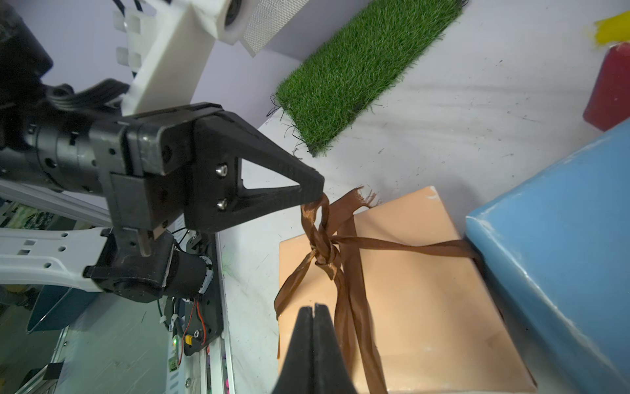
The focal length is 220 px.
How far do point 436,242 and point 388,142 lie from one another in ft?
0.58

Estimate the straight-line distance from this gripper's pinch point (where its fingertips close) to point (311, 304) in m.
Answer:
0.11

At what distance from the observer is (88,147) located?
0.12 metres

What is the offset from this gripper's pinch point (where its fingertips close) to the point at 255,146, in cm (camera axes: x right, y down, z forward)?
(-3.2, -7.5, 3.1)

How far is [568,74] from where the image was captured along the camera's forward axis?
22.9cm

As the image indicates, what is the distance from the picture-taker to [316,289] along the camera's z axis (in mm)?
201

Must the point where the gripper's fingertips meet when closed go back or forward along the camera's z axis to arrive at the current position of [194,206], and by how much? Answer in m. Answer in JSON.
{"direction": "forward", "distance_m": 0.036}

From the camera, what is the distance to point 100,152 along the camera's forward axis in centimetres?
9.1

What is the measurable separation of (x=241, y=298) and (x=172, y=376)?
149mm

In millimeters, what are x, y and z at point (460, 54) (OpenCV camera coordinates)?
(211, -180, 311)

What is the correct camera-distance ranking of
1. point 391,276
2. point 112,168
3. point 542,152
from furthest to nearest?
point 542,152, point 391,276, point 112,168

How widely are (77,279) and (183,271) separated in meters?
0.11

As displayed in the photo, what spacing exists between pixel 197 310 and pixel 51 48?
18.58 inches

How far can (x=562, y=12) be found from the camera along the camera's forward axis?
260mm

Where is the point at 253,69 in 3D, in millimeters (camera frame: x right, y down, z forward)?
(-129, -257, 497)

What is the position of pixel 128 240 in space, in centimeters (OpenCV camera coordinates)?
(-9.1, 2.2, 10.9)

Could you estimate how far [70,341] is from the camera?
54.2 centimetres

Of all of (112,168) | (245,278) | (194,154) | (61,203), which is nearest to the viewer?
(112,168)

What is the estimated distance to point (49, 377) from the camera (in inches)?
19.17

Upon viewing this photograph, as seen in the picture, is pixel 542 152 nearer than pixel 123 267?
Yes

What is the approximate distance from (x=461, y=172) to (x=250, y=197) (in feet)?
0.74

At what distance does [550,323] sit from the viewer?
122mm

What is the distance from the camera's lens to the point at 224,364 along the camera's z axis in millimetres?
294

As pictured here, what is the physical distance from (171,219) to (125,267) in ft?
0.73

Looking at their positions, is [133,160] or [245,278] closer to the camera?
[133,160]

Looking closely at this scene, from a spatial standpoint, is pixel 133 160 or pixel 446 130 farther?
pixel 446 130

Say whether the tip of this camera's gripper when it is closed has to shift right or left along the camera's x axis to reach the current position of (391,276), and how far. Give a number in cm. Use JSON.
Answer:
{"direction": "right", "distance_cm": 6.3}
